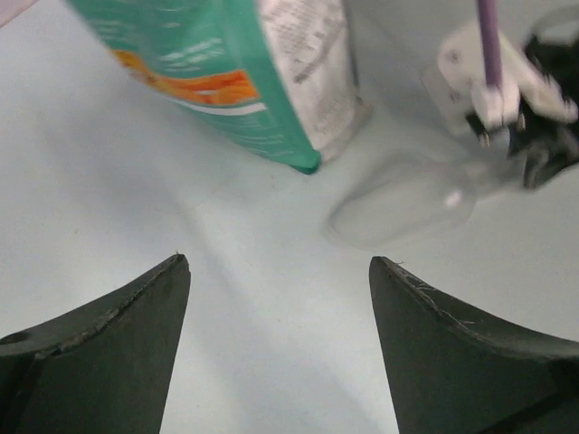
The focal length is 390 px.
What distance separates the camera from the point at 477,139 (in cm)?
35.8

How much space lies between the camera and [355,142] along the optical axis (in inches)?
14.90

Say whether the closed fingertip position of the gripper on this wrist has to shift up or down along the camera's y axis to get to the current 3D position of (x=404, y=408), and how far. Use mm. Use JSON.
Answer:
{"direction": "down", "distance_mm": 35}

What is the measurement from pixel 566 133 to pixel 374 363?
0.215 m

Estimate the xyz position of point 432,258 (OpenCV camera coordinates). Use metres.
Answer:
(0.124, 0.036, 0.338)

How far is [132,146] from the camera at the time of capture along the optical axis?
1.391 ft

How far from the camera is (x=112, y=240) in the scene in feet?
1.306

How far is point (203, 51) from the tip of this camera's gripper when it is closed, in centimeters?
13.3

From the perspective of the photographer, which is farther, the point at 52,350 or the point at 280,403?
the point at 280,403

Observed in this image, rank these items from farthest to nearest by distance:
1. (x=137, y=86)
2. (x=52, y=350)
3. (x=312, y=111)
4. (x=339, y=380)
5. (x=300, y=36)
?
(x=137, y=86) > (x=339, y=380) > (x=312, y=111) > (x=300, y=36) > (x=52, y=350)

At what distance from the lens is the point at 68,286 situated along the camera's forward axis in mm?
394

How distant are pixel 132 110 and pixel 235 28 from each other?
0.277 metres

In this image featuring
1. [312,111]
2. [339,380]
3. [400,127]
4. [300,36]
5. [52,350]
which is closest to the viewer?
[52,350]

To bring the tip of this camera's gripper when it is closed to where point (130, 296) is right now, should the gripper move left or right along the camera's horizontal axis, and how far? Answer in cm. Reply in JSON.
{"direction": "left", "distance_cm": 3.6}

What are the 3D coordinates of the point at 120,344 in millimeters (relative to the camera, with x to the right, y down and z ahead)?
(-39, 29, 88)

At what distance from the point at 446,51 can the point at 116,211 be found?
0.342 meters

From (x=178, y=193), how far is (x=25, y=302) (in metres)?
0.198

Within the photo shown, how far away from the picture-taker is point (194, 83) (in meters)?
0.239

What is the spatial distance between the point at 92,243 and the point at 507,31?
1.539 feet

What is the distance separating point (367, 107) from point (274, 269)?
0.184 meters

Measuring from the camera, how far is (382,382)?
1.047ft

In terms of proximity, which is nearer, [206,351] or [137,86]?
[206,351]

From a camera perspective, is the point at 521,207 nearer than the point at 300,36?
No

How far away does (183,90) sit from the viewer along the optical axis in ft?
0.837

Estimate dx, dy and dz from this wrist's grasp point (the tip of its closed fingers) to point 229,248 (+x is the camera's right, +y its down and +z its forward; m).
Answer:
(-0.052, 0.012, 0.224)

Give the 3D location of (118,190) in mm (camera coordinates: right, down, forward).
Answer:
(-184, -29, 413)

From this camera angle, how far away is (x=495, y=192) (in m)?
0.343
